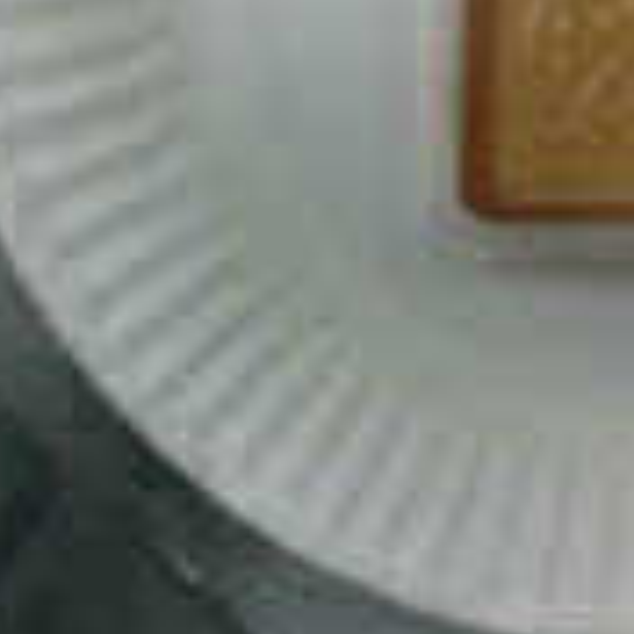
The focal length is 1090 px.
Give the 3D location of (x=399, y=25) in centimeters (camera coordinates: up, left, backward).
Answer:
(4.4, -1.3, -17.0)

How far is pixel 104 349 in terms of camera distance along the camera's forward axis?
0.176m

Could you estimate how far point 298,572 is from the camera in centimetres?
20.5

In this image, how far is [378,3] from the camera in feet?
0.557

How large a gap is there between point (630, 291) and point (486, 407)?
0.029m

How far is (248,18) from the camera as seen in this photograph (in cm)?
17.3

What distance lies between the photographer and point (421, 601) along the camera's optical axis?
0.179 m

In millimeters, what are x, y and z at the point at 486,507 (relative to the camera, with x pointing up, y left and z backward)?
(-32, -28, -179)

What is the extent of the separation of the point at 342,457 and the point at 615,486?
4.5 centimetres

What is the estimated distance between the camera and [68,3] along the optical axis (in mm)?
167

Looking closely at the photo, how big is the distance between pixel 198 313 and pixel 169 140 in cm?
2.8

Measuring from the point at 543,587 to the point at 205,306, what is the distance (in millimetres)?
72

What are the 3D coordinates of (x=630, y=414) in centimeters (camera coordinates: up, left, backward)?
(-1.6, -5.2, -18.0)

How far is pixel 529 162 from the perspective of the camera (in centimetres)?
15.6

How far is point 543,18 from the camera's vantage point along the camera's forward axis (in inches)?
5.94

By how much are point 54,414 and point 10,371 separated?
11 millimetres

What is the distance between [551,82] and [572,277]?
37 millimetres

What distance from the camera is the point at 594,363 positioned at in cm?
18.0
